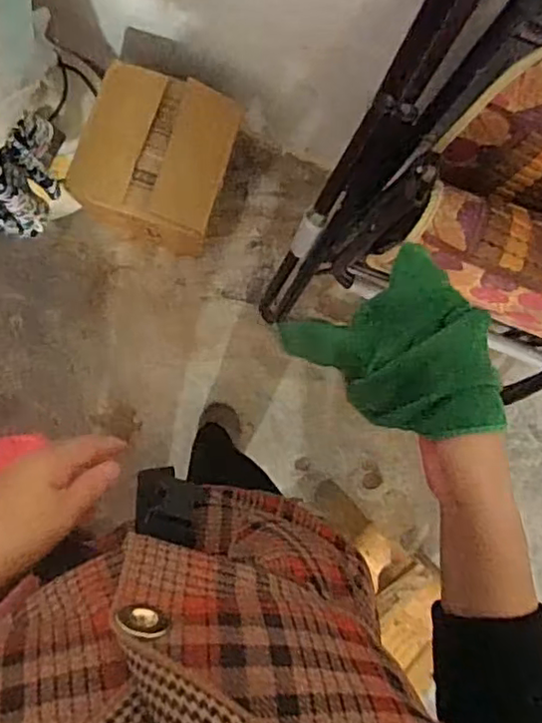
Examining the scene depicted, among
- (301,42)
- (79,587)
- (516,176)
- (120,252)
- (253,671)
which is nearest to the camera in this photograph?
(253,671)

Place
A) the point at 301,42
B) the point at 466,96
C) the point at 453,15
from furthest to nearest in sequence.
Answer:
the point at 301,42
the point at 466,96
the point at 453,15

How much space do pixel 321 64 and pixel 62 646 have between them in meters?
0.919

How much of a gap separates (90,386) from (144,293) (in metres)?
0.226

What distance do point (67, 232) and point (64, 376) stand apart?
0.973ft

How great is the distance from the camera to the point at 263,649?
0.897ft

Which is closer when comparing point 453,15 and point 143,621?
point 143,621

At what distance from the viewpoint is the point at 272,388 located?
1.350 metres

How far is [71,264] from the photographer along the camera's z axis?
128.0cm

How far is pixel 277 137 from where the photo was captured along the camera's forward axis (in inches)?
50.30

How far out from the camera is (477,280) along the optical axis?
76.7cm

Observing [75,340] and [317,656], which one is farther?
[75,340]

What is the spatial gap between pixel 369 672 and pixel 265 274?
43.46 inches

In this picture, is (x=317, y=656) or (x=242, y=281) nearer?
(x=317, y=656)

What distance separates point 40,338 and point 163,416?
304 mm

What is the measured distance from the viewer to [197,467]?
134.1 cm

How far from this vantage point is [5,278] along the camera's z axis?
1.270 meters

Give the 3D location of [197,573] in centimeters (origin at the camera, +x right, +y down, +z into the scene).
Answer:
(-3.8, 11.0, 32.5)

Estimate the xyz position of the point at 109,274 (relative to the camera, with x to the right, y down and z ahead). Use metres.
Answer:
(-0.335, -0.179, 1.288)

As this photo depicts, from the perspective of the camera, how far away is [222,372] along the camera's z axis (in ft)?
4.440

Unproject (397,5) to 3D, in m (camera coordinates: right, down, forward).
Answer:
(0.145, -0.410, 0.718)

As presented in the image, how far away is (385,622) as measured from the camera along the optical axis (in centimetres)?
69.8

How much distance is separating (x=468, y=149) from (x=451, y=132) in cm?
3.2
